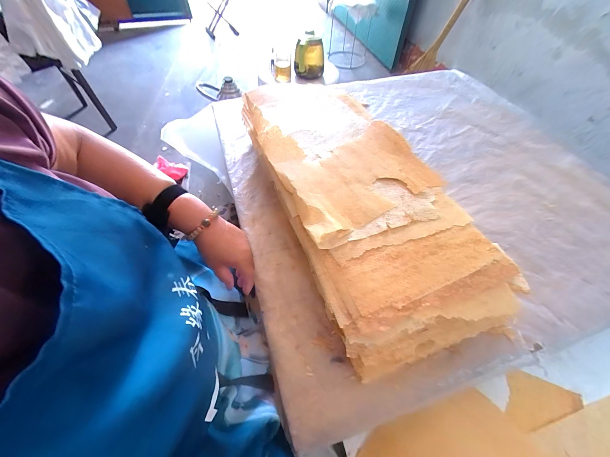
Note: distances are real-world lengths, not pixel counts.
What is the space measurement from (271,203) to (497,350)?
525mm

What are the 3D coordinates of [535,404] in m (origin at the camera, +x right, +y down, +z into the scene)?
(0.442, 0.339, 0.504)

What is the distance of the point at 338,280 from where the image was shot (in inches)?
15.62

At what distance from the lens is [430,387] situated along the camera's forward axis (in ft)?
1.40

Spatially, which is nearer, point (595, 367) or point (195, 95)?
point (595, 367)

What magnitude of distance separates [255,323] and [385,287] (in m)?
0.33

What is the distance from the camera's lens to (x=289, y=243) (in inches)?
22.38

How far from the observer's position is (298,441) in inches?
14.78

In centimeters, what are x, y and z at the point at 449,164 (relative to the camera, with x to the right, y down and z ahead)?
(40.0, -17.7, 72.5)

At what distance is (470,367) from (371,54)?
2.37m

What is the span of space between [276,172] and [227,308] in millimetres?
281

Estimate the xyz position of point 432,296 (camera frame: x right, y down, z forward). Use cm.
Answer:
(17.9, 9.6, 36.9)

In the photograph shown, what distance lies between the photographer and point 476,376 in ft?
1.43

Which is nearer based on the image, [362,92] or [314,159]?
[314,159]

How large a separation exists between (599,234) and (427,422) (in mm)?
579

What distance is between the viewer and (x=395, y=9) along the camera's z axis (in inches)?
67.83

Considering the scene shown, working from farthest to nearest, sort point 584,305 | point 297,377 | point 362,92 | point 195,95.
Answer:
1. point 195,95
2. point 362,92
3. point 584,305
4. point 297,377

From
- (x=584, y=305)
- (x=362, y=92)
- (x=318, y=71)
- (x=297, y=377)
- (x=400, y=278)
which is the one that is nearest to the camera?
(x=400, y=278)

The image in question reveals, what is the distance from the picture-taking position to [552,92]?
3.699ft

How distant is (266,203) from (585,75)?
1.35 meters

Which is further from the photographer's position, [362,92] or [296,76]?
[296,76]

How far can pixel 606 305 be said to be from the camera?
1.639ft

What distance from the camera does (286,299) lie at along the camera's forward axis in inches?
19.90
